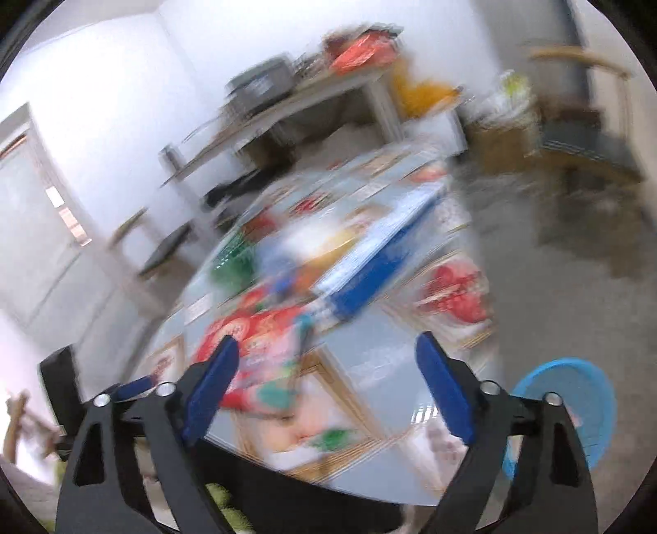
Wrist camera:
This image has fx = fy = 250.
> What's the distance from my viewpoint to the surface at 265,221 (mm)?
406
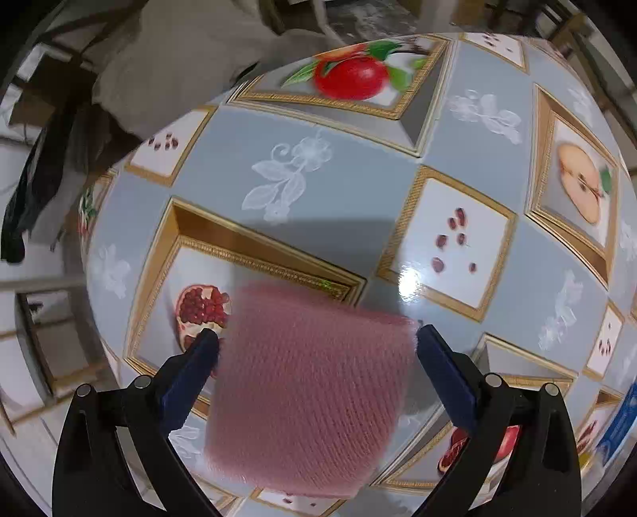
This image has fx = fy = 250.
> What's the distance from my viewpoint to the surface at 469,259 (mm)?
123
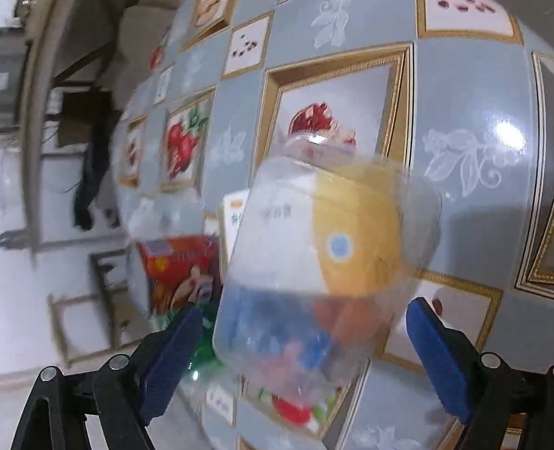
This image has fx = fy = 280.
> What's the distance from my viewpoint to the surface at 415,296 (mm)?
151
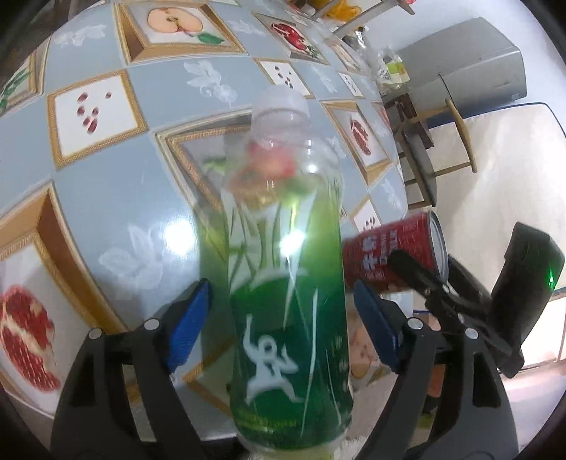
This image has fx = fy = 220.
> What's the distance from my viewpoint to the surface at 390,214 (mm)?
297
